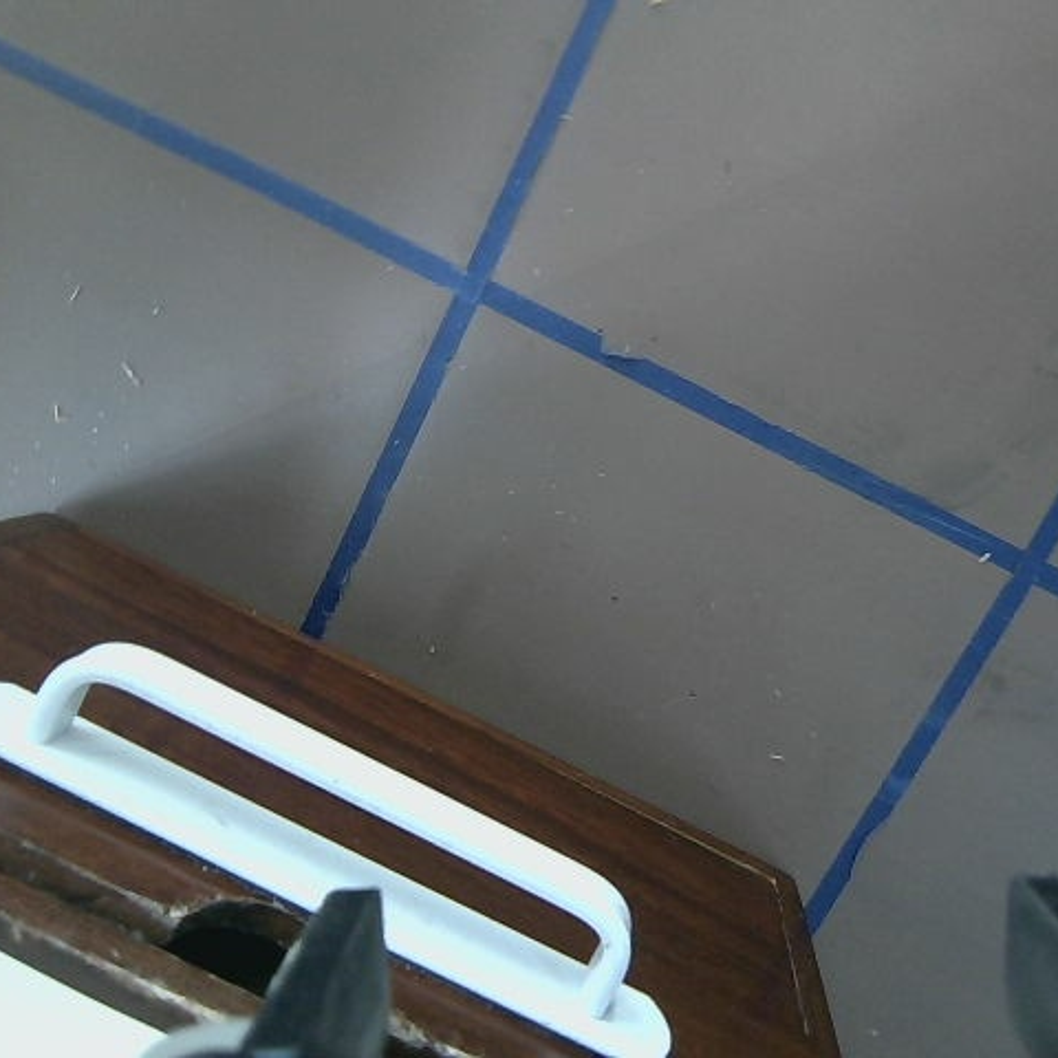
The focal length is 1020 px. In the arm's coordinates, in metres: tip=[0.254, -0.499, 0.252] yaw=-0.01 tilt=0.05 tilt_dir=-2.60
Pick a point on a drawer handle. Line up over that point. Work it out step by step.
Drawer handle: pixel (38, 732)
Going straight down, the gripper lands at: (676, 593)
Offset right in the image ≈ -0.162 m
Offset up in the image ≈ -0.001 m
Image right, in the arm's axes = (cos(yaw), sin(yaw)) = (cos(-0.01), sin(-0.01)) = (1.000, -0.010)
Image up, in the arm's axes = (-sin(yaw), cos(yaw)) = (0.010, 1.000)
Move = offset right * image right + offset up * image up = -0.162 * (1.000, -0.010) + (-0.001) * (0.010, 1.000) = (-0.162, 0.001) m
Target = tip + move = (0.254, -0.499) + (-0.162, 0.001) = (0.092, -0.498) m
Length of the move = sqrt((-0.162)^2 + 0.001^2) = 0.162 m
Lined up already (within 0.02 m)? 0.162 >= 0.02, so no
